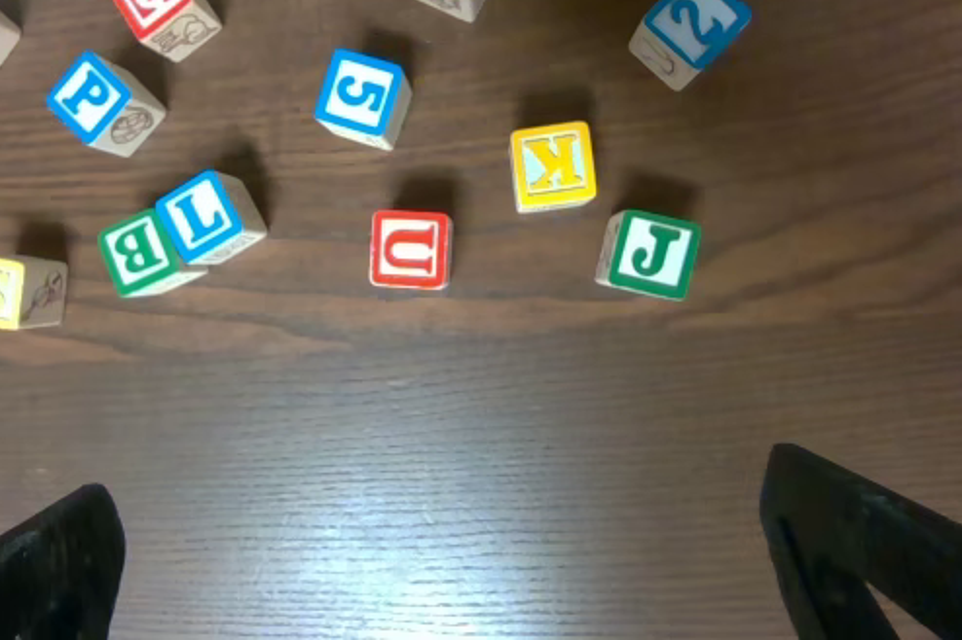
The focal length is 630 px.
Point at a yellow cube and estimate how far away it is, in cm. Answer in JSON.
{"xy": [552, 150], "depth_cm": 24.4}
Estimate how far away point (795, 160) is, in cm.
26.2
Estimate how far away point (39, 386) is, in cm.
30.7
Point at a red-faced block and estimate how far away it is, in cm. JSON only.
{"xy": [409, 263], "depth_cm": 25.2}
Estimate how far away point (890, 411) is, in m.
0.260
